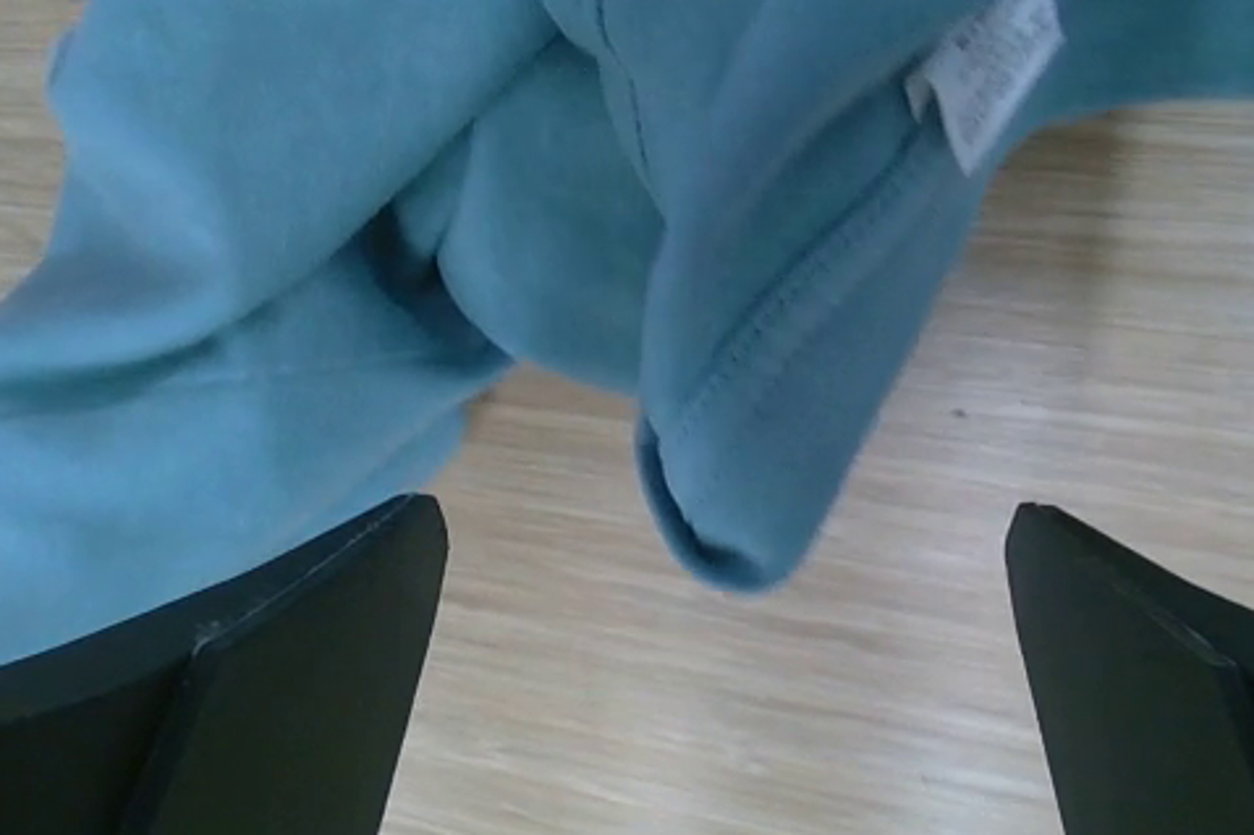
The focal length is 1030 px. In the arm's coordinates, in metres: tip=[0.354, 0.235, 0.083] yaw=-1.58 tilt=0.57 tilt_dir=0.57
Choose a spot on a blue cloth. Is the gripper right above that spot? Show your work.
Blue cloth: pixel (456, 77)
Going straight down, the gripper lands at: (831, 370)
Error right in the image ≈ -0.053 m
Error up in the image ≈ 0.059 m
Image right, in the arm's axes = (cos(yaw), sin(yaw)) = (cos(-1.58), sin(-1.58)) = (-0.009, -1.000)
Image up, in the arm's axes = (-sin(yaw), cos(yaw)) = (1.000, -0.009)
Move = error right × image right + error up × image up = -0.053 × (-0.009, -1.000) + 0.059 × (1.000, -0.009) = (0.059, 0.052) m
New position = tip + move = (0.354, 0.235) + (0.059, 0.052) = (0.413, 0.287) m
Length of the move = √(0.059² + 0.052²) = 0.079 m
Lined up (within 0.02 m)? 0.079 ≥ 0.02, so no
